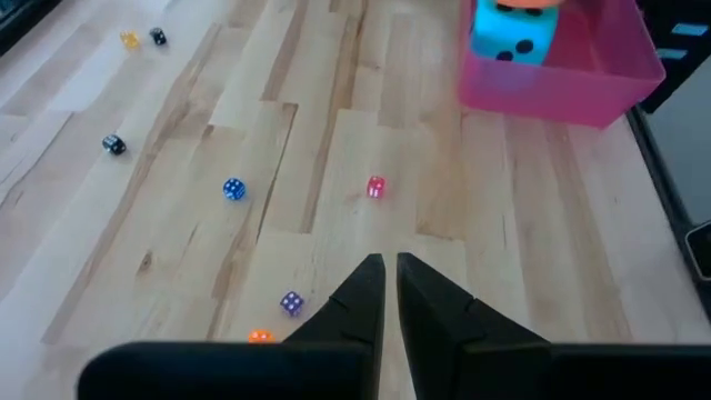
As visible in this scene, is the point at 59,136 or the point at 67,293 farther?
the point at 59,136

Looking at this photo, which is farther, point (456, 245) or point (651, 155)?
point (651, 155)

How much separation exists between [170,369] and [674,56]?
793 millimetres

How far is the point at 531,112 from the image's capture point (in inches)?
15.16

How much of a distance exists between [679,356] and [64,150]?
0.451 m

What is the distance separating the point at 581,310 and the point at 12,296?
0.438 meters

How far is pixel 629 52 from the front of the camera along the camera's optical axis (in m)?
0.384

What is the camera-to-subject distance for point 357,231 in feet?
1.019

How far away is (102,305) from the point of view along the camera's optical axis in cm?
27.0

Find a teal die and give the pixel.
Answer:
[511, 36]

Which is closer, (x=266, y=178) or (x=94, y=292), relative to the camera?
(x=94, y=292)

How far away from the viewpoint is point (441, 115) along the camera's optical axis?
39.0cm

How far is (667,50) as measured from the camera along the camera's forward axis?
0.568m

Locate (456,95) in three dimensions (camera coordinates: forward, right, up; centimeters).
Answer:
(40.9, 11.1, 12.3)

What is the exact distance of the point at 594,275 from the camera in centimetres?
29.5

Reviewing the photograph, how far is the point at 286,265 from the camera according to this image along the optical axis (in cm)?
29.2

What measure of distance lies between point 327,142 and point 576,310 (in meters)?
0.262

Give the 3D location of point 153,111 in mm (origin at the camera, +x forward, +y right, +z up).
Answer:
(380, -218, 97)
